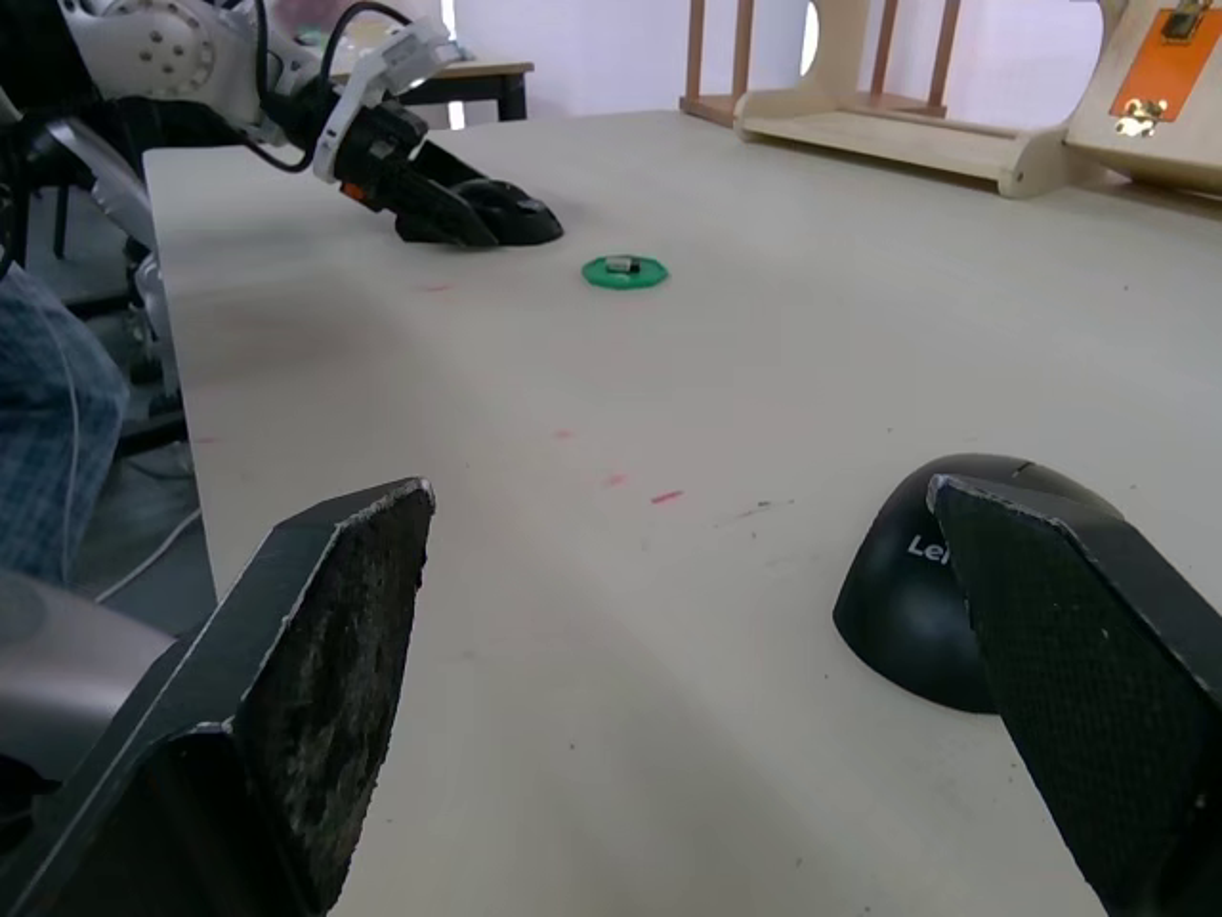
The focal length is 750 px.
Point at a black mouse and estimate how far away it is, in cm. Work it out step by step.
Position in the image: (520, 220)
Opposite edges: (482, 177), (540, 243)
Size in pixels = sqrt((540 - 482)^2 + (243 - 177)^2) = 88 px
Physical size: about 5.7 cm
Distance = focal length * physical size / size in pixels = 750 * 5.7 / 88 = 48.6 cm
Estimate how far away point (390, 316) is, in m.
0.375
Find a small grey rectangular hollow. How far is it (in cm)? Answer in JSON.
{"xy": [298, 639], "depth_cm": 6.4}
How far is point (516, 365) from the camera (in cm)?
32.8
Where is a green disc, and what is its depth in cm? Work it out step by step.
Position in the image: (617, 272)
Opposite edges: (583, 272), (667, 272)
Size in pixels = 667 - 583 = 84 px
Physical size: about 4.8 cm
Distance = focal length * physical size / size in pixels = 750 * 4.8 / 84 = 42.9 cm
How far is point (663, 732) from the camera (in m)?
0.168
